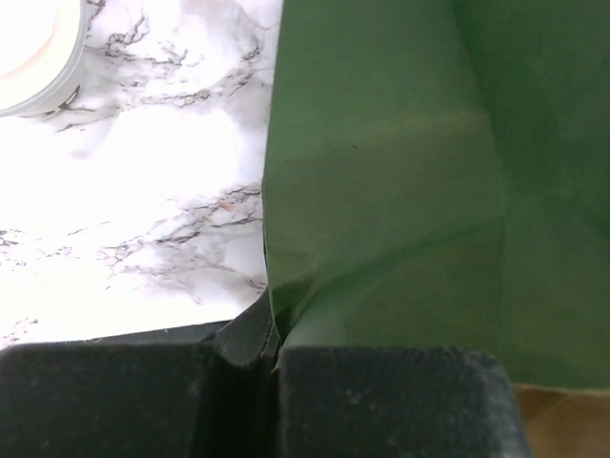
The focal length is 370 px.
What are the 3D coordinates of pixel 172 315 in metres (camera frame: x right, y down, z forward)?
(-0.103, 0.062, 0.282)

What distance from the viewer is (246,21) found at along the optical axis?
0.891ft

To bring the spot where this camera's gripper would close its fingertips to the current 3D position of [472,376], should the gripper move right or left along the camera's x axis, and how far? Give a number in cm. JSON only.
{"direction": "right", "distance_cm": 2.1}

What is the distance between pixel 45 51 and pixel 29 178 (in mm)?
137

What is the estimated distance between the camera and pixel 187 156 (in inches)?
10.61

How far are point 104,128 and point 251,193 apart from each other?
0.109 metres

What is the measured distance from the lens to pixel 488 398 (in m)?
0.031

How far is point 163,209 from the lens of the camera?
0.880 feet

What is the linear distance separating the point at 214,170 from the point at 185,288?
0.302 ft

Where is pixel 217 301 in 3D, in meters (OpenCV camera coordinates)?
(-0.071, 0.053, 0.294)

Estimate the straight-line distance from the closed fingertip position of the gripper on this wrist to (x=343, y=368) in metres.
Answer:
0.117

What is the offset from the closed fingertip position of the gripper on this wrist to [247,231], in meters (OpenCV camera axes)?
(-0.041, -0.020, 0.145)

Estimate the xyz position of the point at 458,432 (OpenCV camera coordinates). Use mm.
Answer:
(12, 16, 29)

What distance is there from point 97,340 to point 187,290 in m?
0.070

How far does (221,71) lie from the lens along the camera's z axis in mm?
270

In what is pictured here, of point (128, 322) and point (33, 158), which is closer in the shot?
point (33, 158)

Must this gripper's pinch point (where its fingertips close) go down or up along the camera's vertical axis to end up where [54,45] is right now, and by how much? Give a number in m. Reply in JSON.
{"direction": "up", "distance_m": 0.086}

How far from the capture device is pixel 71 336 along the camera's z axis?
25.7 cm

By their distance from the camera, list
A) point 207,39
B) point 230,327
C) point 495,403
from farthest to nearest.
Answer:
point 207,39, point 230,327, point 495,403

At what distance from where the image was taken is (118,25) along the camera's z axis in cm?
24.1

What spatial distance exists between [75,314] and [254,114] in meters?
0.191

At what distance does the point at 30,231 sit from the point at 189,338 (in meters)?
0.131

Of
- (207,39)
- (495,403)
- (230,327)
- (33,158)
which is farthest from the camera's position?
(207,39)

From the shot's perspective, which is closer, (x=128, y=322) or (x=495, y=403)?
(x=495, y=403)

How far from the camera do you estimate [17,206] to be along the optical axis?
0.768 feet

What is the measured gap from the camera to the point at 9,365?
0.107ft

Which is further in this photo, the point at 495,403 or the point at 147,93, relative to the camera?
the point at 147,93
